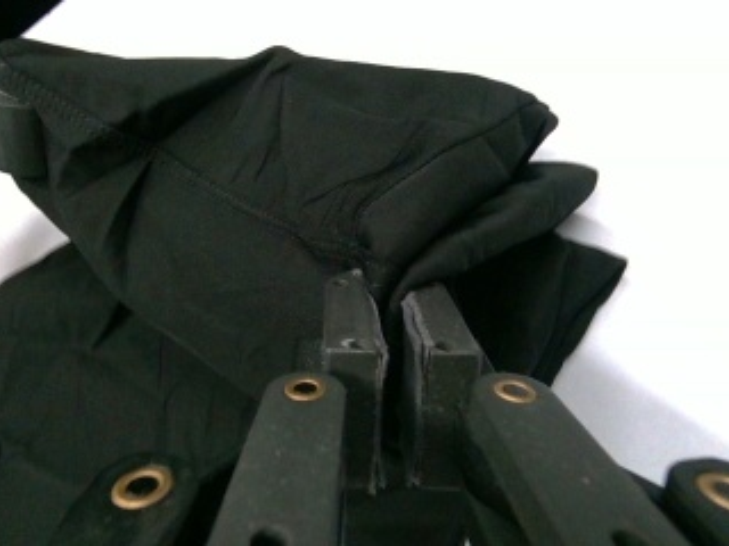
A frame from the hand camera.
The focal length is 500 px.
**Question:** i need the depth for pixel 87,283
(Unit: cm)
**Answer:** Around 21.6cm.

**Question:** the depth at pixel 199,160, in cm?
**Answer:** I'd estimate 14.0cm.

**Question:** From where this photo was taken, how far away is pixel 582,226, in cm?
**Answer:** Its depth is about 15.5cm.

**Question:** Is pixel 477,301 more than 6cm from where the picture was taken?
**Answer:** Yes

